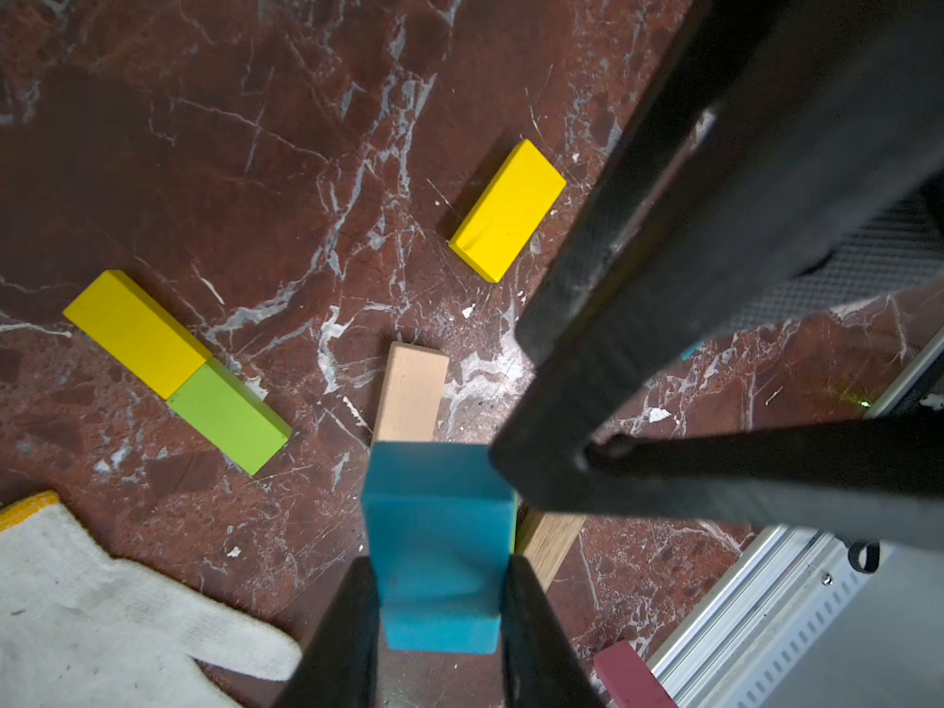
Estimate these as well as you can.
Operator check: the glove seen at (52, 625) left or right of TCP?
left
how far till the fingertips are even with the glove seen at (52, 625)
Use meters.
0.049
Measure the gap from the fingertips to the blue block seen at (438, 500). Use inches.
1.3
